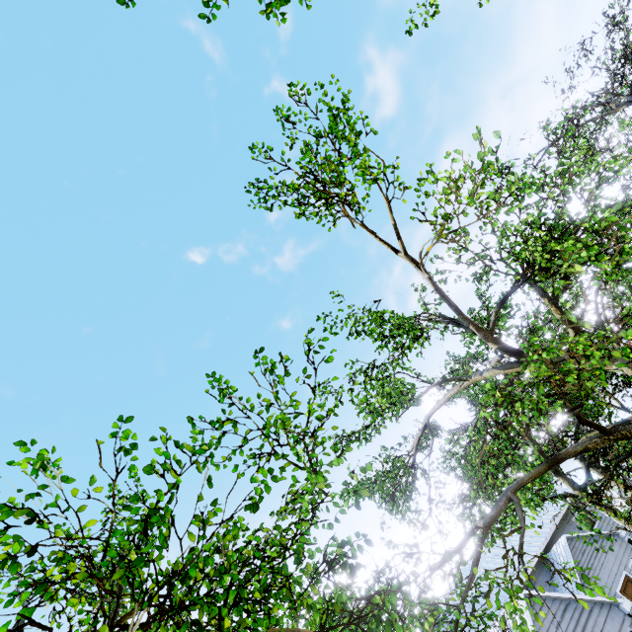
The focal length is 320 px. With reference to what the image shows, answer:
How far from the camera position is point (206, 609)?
11.5 ft

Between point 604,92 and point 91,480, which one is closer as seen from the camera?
point 91,480

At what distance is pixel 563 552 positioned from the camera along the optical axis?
2123 cm

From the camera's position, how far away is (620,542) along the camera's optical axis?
69.9 feet

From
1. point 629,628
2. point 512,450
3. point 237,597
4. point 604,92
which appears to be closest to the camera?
point 237,597

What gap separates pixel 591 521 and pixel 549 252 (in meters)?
29.1

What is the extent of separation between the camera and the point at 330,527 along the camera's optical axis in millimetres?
5438

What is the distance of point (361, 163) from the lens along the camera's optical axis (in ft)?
22.8

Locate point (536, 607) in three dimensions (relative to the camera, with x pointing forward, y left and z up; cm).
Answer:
(1487, -1038, -1373)

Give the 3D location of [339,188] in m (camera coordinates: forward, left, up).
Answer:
(8.54, -0.63, 3.46)

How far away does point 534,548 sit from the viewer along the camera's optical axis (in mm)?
23500

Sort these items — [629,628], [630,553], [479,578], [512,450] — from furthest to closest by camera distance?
[630,553] > [629,628] > [512,450] > [479,578]

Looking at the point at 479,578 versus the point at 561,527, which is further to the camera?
the point at 561,527

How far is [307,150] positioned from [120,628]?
32.9ft

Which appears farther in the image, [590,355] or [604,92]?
[604,92]

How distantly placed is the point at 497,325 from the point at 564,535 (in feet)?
59.3

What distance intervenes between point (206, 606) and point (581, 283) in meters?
11.8

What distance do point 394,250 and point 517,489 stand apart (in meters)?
6.52

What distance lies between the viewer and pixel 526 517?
27.4m

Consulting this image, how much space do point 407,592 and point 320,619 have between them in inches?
165

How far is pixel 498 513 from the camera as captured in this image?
702 centimetres

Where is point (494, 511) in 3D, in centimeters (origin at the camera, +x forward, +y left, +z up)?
(708, -399, -437)

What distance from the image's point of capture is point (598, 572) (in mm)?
19984
